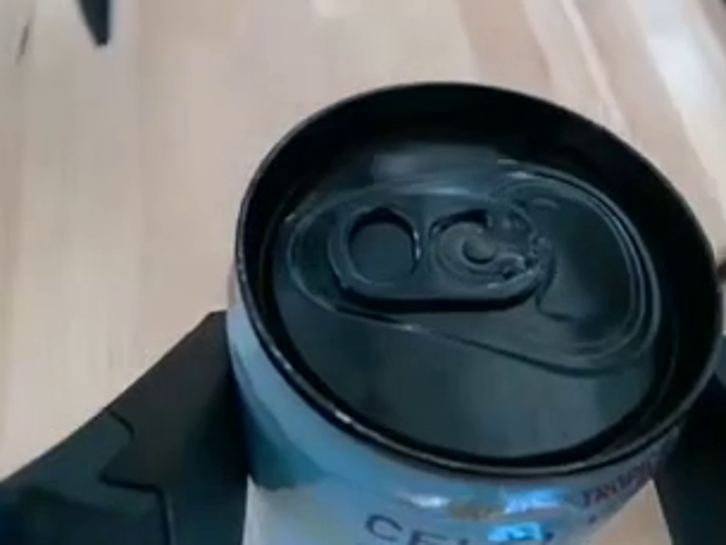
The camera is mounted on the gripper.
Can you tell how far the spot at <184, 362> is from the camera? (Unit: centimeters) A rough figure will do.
Its depth is about 9 centimetres.
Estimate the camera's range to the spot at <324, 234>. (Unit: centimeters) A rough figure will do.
Around 9 centimetres.
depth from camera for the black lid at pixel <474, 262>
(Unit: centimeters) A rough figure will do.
About 9 centimetres from the camera.
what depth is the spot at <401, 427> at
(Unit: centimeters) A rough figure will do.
Its depth is about 8 centimetres.
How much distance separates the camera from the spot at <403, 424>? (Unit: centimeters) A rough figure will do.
Approximately 8 centimetres.
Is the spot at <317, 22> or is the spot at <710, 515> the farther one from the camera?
Looks like the spot at <317, 22>.
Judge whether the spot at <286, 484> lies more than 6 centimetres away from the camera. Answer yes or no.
yes
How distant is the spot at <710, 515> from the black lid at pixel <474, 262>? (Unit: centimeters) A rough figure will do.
They're about 4 centimetres apart.
